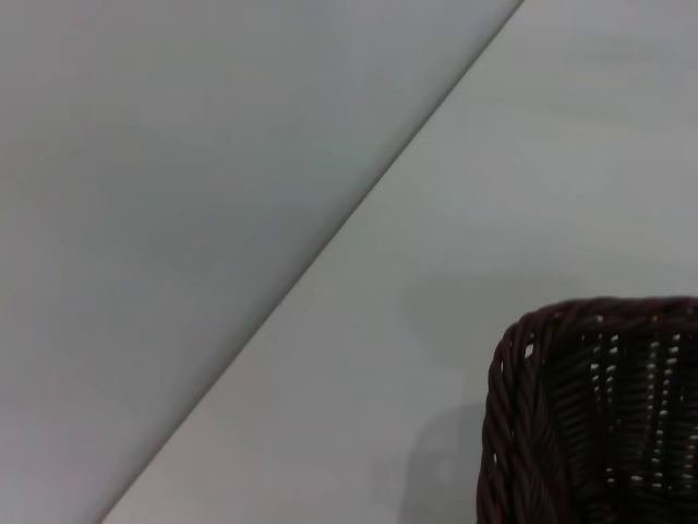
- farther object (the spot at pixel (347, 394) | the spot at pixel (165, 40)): spot at pixel (347, 394)
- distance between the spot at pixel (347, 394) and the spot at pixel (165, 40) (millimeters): 202
